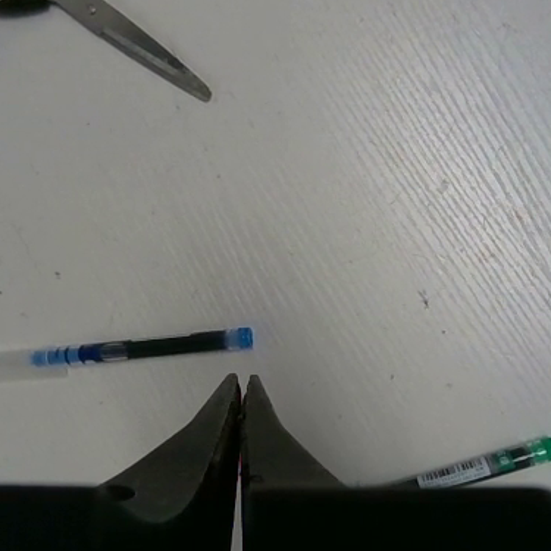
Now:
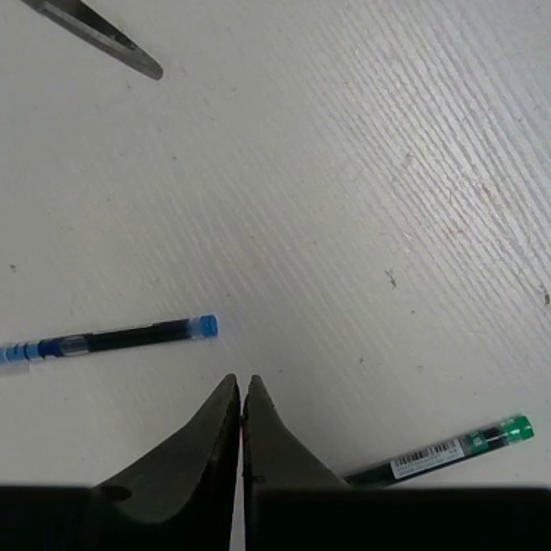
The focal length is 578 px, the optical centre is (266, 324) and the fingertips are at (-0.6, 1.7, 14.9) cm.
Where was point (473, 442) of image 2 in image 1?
[500, 461]
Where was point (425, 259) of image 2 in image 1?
[457, 281]
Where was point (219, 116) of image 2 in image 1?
[263, 138]
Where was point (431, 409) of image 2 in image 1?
[459, 427]
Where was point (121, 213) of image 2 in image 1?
[164, 226]
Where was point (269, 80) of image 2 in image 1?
[313, 105]
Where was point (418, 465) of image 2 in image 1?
[444, 481]
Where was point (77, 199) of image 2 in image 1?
[122, 211]
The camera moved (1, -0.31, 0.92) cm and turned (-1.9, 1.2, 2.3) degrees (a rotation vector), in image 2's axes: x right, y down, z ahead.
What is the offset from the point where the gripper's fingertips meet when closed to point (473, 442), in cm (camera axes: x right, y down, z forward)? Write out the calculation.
In image 1: (500, 461)
Lens distortion: small
With the camera's turn undone = (500, 461) rotated by (1.9, -1.2, -2.3) degrees = (489, 431)
Disparity in x = 489 - 473 = 16 px
Pixels from centre = 489 - 266 = 223 px
Depth = (focal length · move right - pixels from centre · move ahead) / disparity = (578 · 1 - 223 · 0.92) / 16 = (578 - 205.16) / 16 = 372.84 / 16 = 23.3 cm
Right of the camera = (x - centre x) · depth / focal length = (473 - 266) · 23.3 / 578 = 8.3 cm
Down from the camera = (y - centre y) · depth / focal length = (442 - 324) · 23.3 / 578 = 4.8 cm
From the fingertips = (right, down, depth) - fingertips = (8.3, 4.8, 23.3) - (-0.6, 1.7, 14.9) = (8.9, 3.1, 8.4) cm
Between the fingers? no
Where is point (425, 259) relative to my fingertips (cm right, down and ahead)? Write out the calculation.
In image 1: (457, 281)
Lens distortion: small
With the camera's turn undone = (457, 281) rotated by (1.9, -1.2, -2.3) degrees = (442, 255)
Disparity in x = 442 - 425 = 17 px
Pixels from centre = 442 - 266 = 176 px
Depth = (focal length · move right - pixels from centre · move ahead) / disparity = (578 · 1 - 176 · 0.92) / 17 = (578 - 161.92) / 17 = 416.08 / 17 = 24.5 cm
Right of the camera = (x - centre x) · depth / focal length = (425 - 266) · 24.5 / 578 = 6.7 cm
Down from the camera = (y - centre y) · depth / focal length = (259 - 324) · 24.5 / 578 = -2.8 cm
From the fingertips = (right, down, depth) - fingertips = (6.7, -2.8, 24.5) - (-0.6, 1.7, 14.9) = (7.3, -4.5, 9.6) cm
Between the fingers? no
